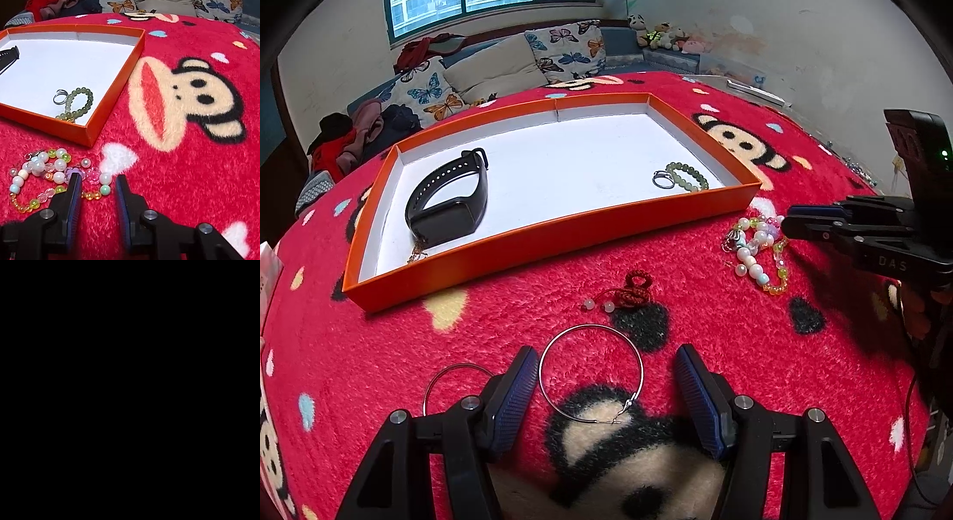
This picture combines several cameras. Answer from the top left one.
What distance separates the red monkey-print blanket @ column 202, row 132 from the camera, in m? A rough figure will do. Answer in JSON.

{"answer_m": 0.17}

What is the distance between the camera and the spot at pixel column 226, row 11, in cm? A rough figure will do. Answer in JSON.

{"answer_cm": 133}

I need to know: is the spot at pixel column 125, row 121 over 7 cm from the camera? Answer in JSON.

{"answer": true}

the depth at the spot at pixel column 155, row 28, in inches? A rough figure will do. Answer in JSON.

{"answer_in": 12}

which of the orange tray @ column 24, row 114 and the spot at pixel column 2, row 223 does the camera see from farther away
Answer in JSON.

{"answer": "orange tray @ column 24, row 114"}

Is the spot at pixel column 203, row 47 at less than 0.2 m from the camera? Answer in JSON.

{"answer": false}

